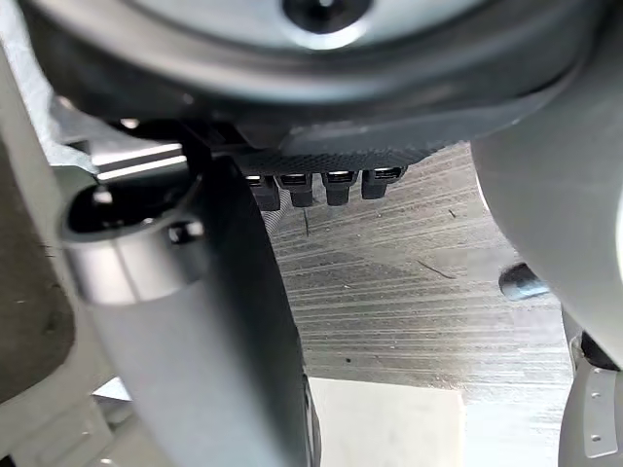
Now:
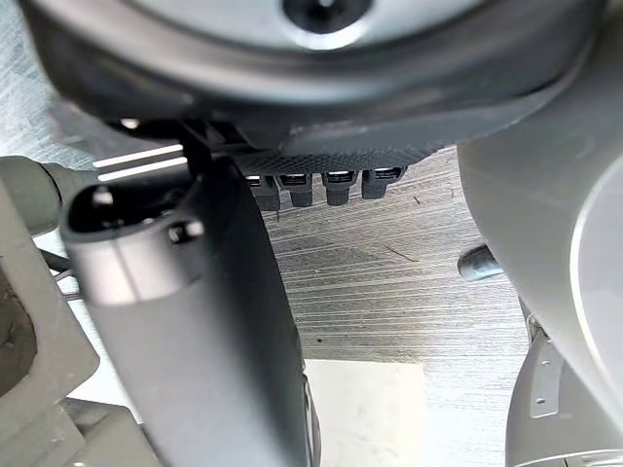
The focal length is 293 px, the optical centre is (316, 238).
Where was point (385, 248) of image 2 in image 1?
[419, 264]
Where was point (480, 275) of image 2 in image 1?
[524, 294]
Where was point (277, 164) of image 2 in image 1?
on the gripper
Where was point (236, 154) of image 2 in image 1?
on the gripper
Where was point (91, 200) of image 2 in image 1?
on the gripper
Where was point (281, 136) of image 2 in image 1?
on the gripper
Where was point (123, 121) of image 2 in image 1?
on the gripper
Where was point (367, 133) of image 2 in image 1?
on the gripper
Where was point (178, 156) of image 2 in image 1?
moved
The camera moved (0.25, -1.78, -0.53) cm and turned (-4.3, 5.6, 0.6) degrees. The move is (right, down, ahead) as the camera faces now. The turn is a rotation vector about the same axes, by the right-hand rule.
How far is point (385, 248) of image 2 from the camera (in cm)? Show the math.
Same point in image 1: (419, 264)
Lens distortion: small
Without the rotation = (419, 264) rotated by (4.3, -5.6, -0.6) degrees = (388, 241)
Disparity in y = 241 - 248 = -7 px, too small to triangulate
Estimated depth ≈ 64.2 cm
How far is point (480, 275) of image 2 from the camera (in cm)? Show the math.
Same point in image 1: (524, 294)
Lens distortion: small
Without the rotation = (524, 294) rotated by (4.3, -5.6, -0.6) degrees = (482, 267)
Disparity in y = 267 - 275 = -8 px, too small to triangulate
Estimated depth ≈ 56.9 cm
